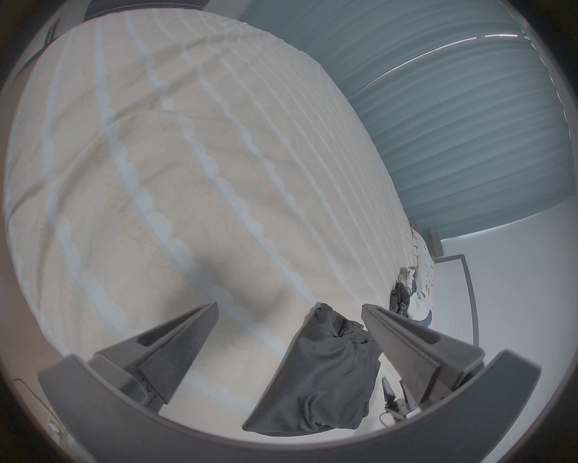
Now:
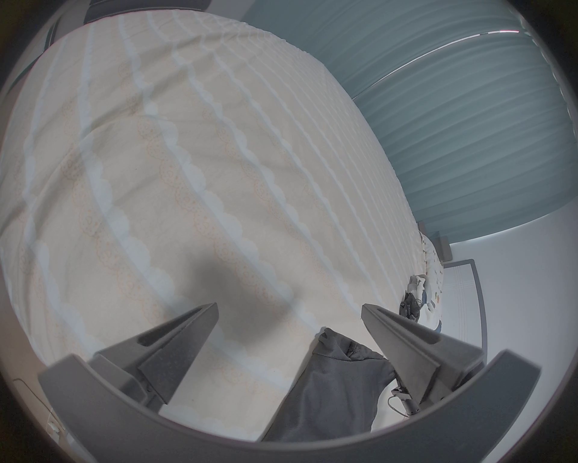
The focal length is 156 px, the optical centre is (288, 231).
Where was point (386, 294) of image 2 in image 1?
[377, 281]
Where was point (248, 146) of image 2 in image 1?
[252, 142]
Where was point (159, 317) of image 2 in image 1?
[178, 283]
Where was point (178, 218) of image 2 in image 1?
[196, 198]
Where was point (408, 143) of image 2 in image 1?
[400, 142]
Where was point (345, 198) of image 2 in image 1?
[337, 190]
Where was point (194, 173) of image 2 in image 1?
[208, 162]
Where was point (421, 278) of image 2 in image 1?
[411, 269]
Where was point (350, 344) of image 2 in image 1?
[344, 321]
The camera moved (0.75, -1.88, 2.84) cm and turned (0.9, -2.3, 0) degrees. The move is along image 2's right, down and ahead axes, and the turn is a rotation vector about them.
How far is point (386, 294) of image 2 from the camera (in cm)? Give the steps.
Match in image 1: (377, 281)
Lens distortion: too large to triangulate
Estimated depth: about 34.2 cm
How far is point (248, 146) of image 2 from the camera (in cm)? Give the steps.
Match in image 1: (252, 142)
Lens distortion: too large to triangulate
Estimated depth: about 17.7 cm
